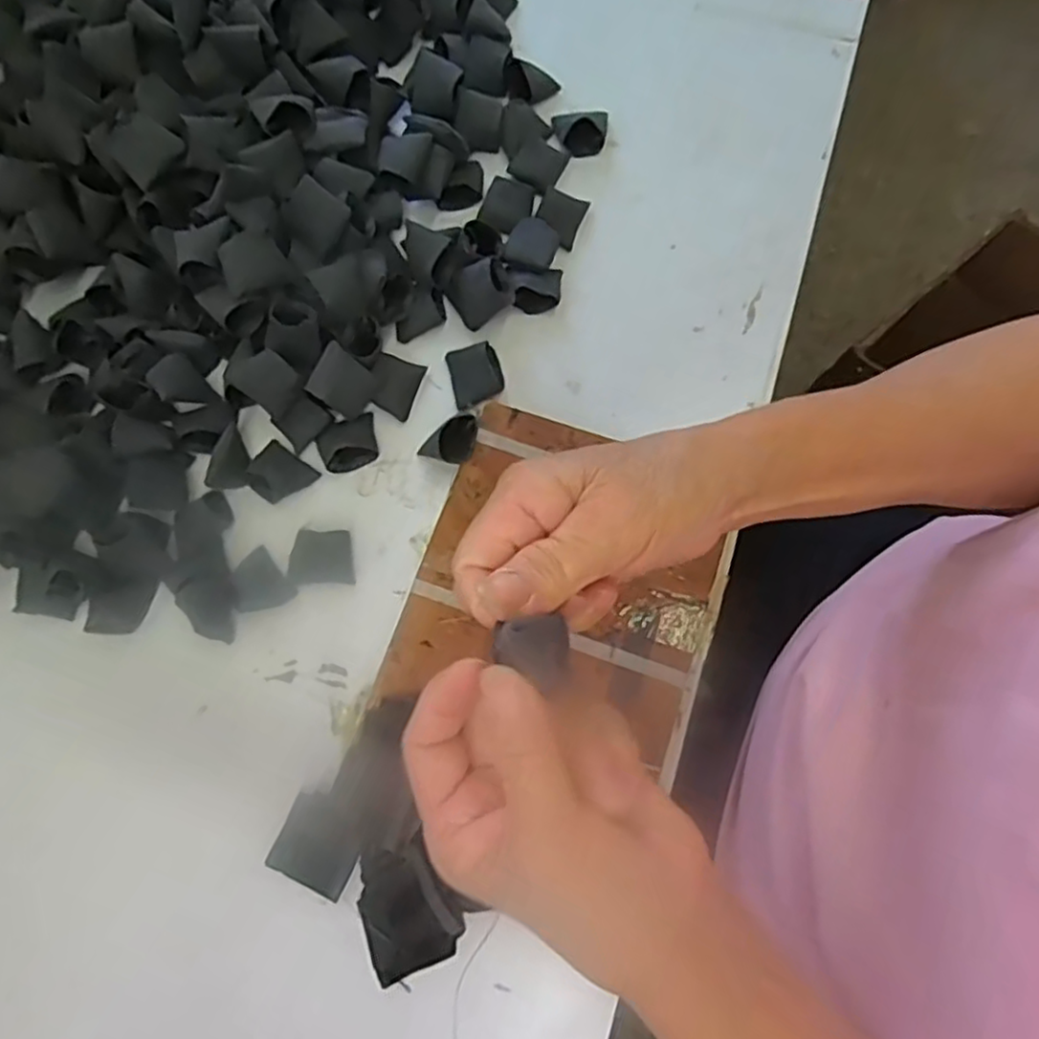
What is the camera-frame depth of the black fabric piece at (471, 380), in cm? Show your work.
Opposite edges: (465, 346), (482, 403)
Actual size across the view ≈ 4.1 cm
Apparent size = √((482 − 465)² + (403 − 346)²) = 59 px
Focal length ≈ 680 px
Depth = focal length × actual size / apparent size = 680 × 4.1 / 59 = 47.3 cm
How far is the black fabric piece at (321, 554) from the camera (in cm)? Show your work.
Opposite edges: (288, 559), (354, 559)
Actual size across the view ≈ 4.3 cm
Apparent size = 354 − 288 = 66 px
Depth = focal length × actual size / apparent size = 680 × 4.3 / 66 = 44.3 cm
